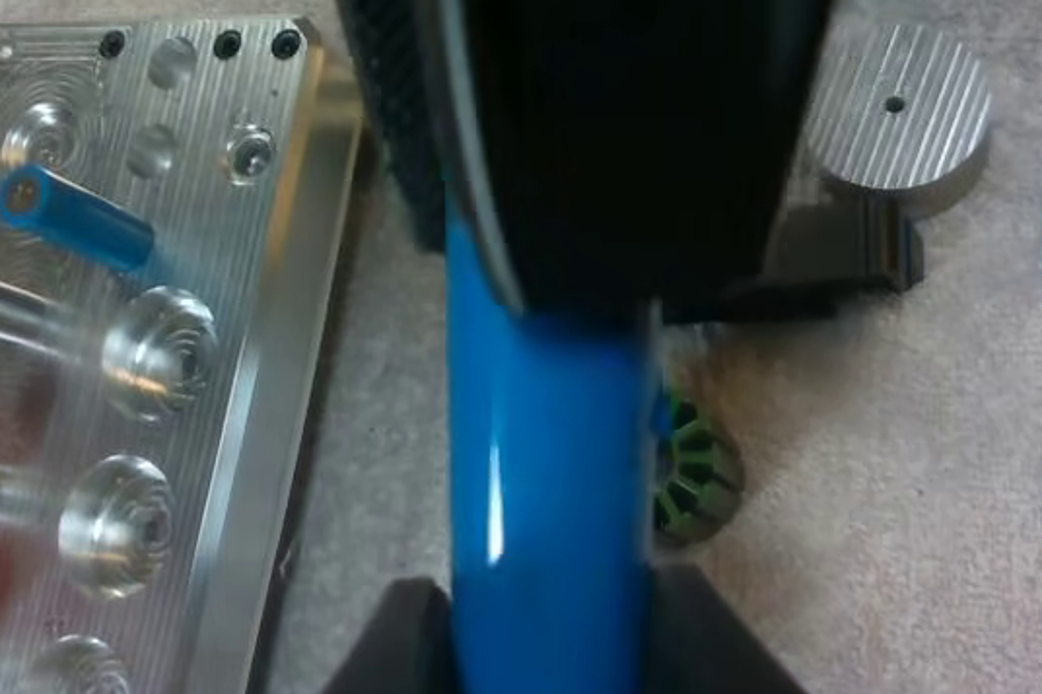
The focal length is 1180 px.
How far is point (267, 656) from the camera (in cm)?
36.7
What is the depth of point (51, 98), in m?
0.386
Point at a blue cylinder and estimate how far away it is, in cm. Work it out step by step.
Pixel: (37, 201)
Endpoints: (0, 185), (151, 248)
Span in pixels = sqrt((151 - 0)^2 + (248 - 185)^2) = 164 px
True span ≈ 4.6 cm
Depth = focal length * true span / span in pixels = 1180 * 4.6 / 164 = 33.1 cm
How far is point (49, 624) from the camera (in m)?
0.334
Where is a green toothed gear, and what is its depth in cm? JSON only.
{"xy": [698, 492], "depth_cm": 29.8}
